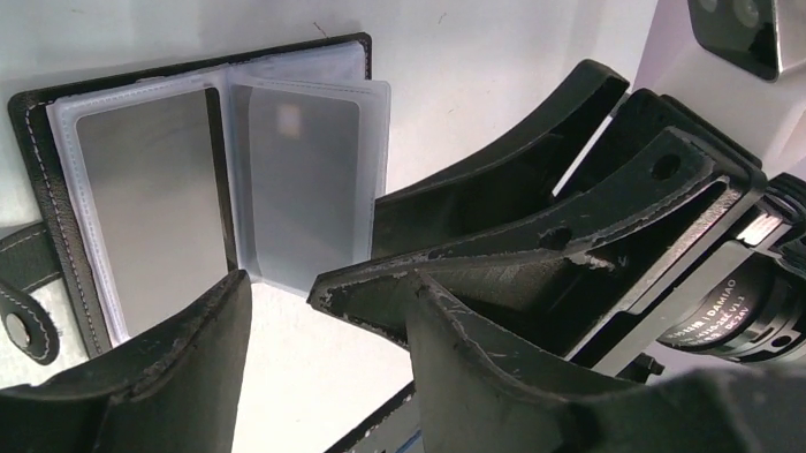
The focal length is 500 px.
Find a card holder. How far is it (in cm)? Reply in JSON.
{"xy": [205, 164], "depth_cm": 19.7}
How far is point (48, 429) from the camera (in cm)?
4.7
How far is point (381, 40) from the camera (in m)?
0.251
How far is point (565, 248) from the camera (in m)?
0.138
